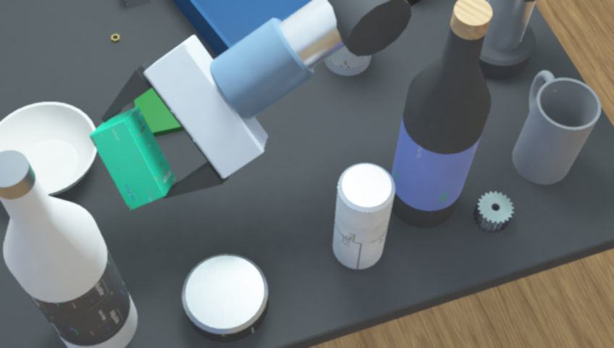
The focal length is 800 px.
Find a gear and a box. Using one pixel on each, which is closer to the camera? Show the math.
Gear: pixel (493, 212), depth ≈ 85.1 cm
Box: pixel (133, 158), depth ≈ 75.0 cm
Comparison: 75.0 < 85.1
Closer: box
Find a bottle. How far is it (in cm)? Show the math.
Position in the image: (442, 122)
Opposite edges: (405, 104), (486, 120)
Size in pixels = sqrt((486 - 405)^2 + (120 - 104)^2) = 83 px
Actual size ≈ 7.3 cm
Distance = focal length * actual size / size in pixels = 800 * 7.3 / 83 = 70.4 cm
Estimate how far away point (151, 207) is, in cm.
87.7
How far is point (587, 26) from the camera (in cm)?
208.3
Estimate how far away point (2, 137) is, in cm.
89.0
